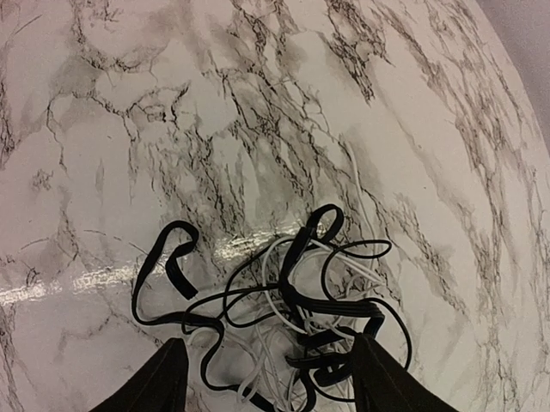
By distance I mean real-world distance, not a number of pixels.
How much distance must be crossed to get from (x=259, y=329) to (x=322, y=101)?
157mm

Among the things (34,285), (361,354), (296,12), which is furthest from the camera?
(296,12)

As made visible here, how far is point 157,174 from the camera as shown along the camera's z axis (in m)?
0.166

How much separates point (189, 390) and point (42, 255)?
120mm

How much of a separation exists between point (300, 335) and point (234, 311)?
0.040m

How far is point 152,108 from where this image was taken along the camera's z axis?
0.564 feet

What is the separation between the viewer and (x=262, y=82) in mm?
192

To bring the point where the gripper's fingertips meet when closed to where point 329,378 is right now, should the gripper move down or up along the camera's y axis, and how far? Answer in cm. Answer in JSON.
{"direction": "down", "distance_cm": 3.3}

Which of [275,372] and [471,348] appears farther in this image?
[471,348]

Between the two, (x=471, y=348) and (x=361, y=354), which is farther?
(x=471, y=348)

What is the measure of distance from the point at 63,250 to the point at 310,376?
16.6 cm

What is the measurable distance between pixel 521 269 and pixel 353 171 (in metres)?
0.230

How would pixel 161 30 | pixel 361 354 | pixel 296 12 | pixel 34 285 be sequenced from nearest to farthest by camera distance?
pixel 361 354
pixel 34 285
pixel 161 30
pixel 296 12

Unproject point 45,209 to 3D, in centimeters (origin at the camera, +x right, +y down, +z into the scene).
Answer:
(-13.6, 0.3, 14.6)

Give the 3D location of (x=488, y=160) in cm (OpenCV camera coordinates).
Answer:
(22.0, -4.4, 23.7)

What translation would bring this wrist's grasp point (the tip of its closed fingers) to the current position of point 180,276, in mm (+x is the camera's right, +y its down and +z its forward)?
(-50, -11, 64)

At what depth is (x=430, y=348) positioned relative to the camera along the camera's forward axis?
0.615ft

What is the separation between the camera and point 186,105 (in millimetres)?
177

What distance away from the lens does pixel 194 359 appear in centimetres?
15.2

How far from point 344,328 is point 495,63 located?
1.275ft

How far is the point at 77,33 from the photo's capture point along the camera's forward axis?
0.550 ft

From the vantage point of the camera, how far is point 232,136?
181 mm

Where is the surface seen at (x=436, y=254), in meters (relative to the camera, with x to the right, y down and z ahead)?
(0.130, 0.039, 0.202)

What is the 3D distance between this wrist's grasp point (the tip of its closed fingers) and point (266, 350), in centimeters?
7.8

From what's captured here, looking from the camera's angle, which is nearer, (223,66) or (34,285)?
(34,285)

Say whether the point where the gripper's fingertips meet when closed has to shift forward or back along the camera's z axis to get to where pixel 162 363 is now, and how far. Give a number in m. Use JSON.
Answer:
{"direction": "back", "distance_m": 0.020}

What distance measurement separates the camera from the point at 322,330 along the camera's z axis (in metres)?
0.149
